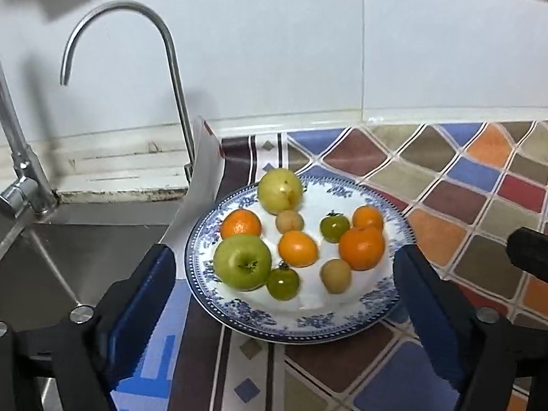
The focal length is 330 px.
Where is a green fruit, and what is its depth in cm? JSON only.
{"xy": [241, 257], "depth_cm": 25.3}
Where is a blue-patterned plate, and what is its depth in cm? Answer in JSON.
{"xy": [316, 315], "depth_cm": 23.6}
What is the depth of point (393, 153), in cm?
44.1
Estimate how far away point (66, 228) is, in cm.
37.8
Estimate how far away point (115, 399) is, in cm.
18.6
